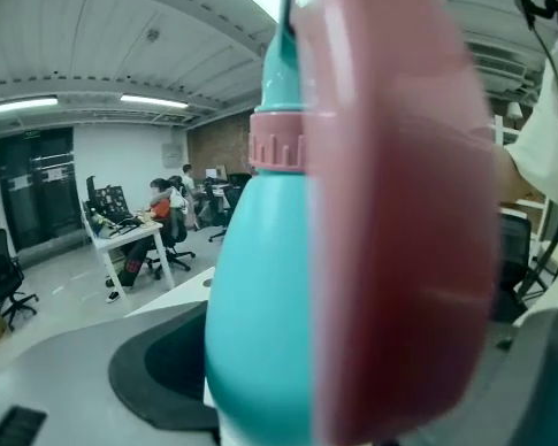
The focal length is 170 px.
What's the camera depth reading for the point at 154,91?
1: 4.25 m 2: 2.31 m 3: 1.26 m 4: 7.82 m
2: 2.31 m
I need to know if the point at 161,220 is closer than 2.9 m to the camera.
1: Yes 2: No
1: Yes
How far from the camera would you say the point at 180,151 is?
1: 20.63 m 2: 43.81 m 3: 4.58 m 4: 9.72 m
3: 4.58 m
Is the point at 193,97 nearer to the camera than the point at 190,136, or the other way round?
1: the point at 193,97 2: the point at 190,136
1: the point at 193,97
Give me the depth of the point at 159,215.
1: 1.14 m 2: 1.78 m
2: 1.78 m
